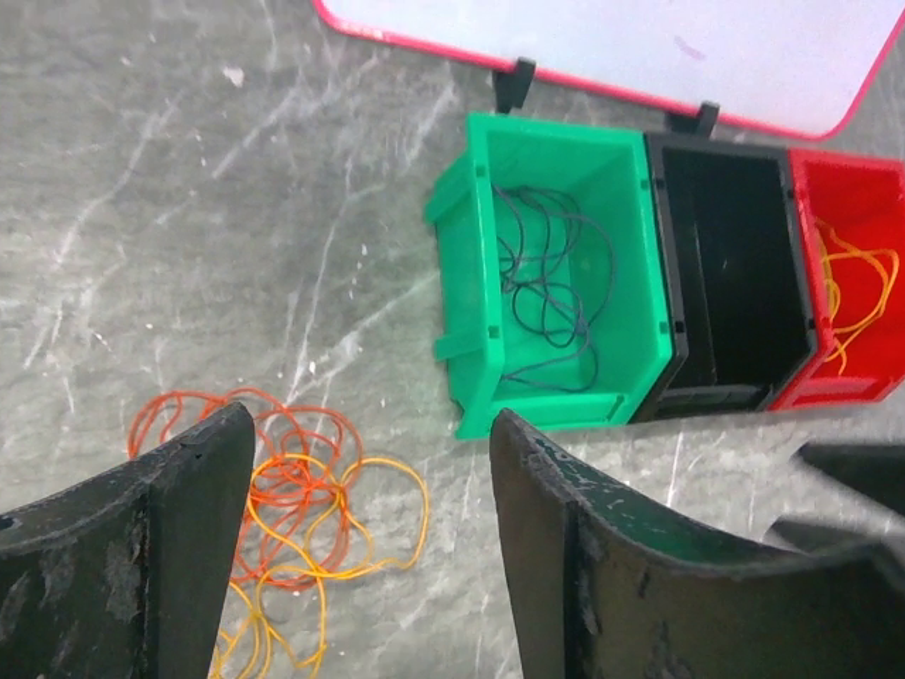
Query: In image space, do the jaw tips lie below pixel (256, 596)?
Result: no
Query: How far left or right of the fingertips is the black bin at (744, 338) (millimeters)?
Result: 257 mm to the right
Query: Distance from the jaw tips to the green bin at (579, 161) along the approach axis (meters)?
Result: ~0.256 m
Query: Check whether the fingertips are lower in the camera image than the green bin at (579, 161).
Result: yes
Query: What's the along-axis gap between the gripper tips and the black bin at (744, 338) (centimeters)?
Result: ~20.2 cm
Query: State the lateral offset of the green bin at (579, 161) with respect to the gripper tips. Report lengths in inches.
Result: 4.7 in to the right
